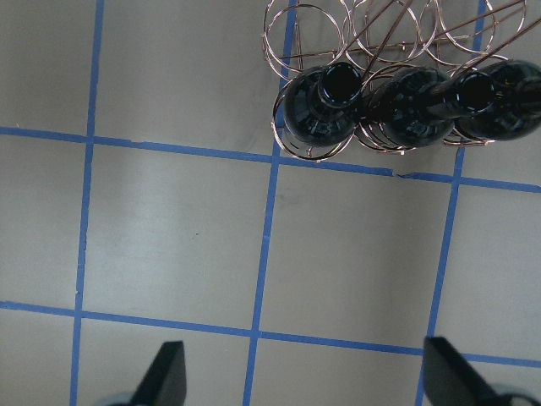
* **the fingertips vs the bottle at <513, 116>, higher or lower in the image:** lower
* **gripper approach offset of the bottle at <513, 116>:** 17.6 cm
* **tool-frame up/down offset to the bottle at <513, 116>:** up by 11.5 cm
